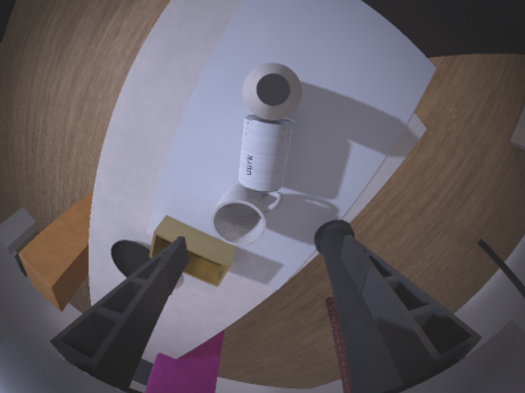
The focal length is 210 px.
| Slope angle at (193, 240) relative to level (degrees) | 90° |
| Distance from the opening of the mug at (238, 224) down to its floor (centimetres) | 7.9 cm |
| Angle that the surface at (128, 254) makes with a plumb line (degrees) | 90° |
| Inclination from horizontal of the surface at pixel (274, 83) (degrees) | 0° |
